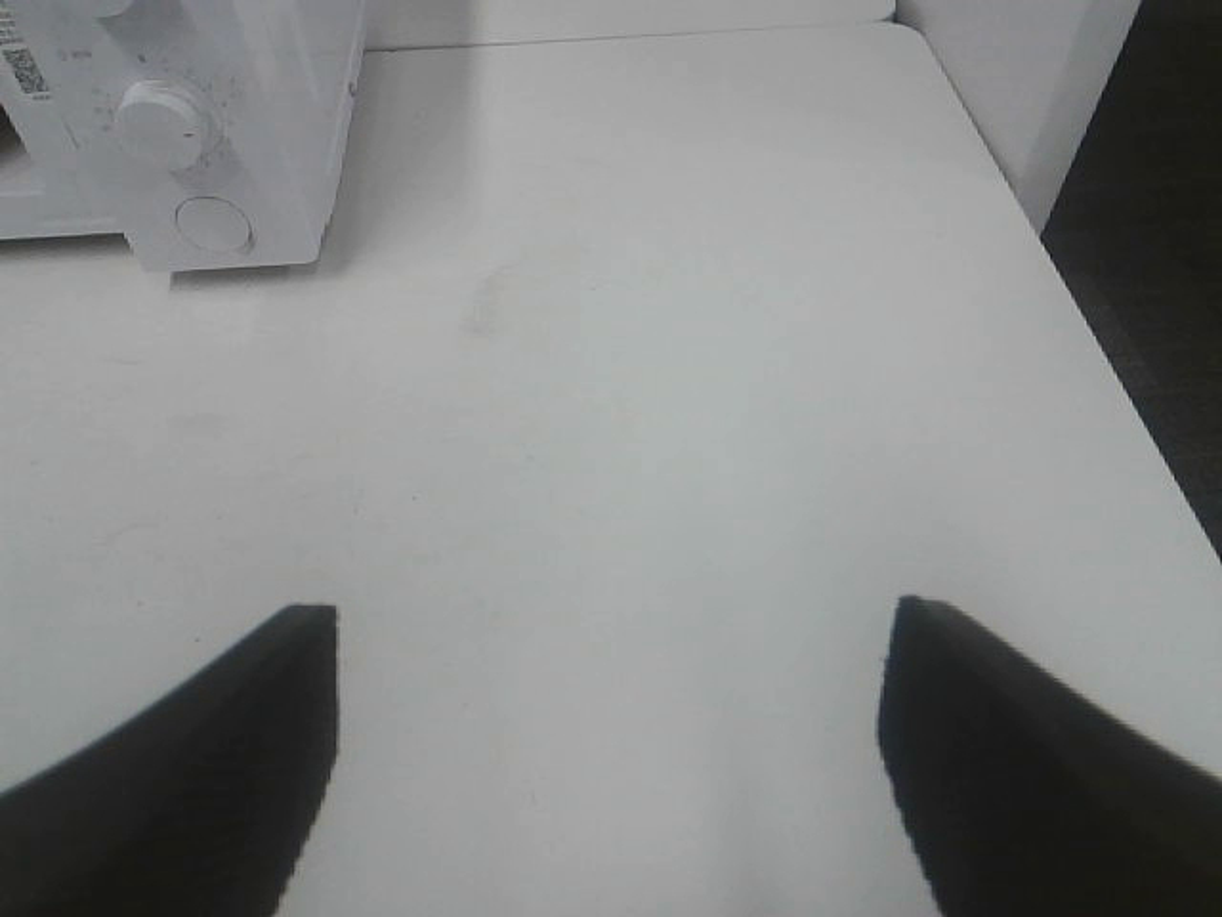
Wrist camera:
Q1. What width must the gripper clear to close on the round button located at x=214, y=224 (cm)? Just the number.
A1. 3.5

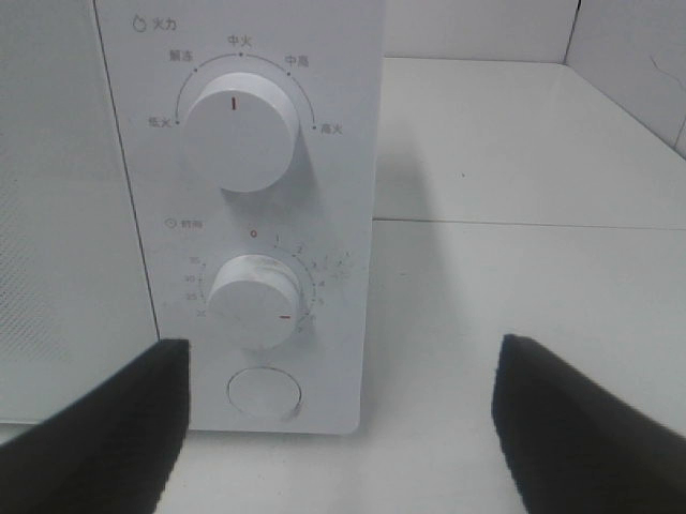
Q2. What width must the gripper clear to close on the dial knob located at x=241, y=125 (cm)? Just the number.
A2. 3.5

